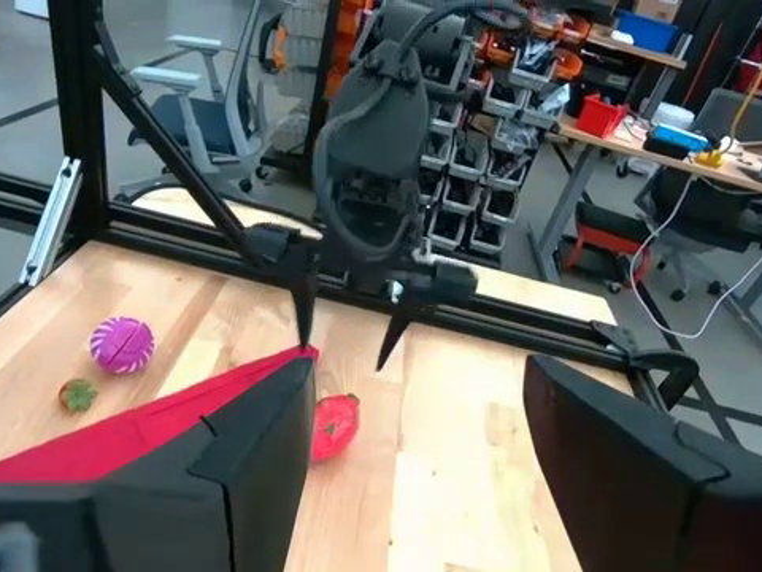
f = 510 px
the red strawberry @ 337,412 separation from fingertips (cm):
36
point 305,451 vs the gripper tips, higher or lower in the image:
lower
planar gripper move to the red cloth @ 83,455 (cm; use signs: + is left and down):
+24, +22
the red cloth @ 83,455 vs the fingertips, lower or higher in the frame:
lower
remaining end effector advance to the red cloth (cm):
24
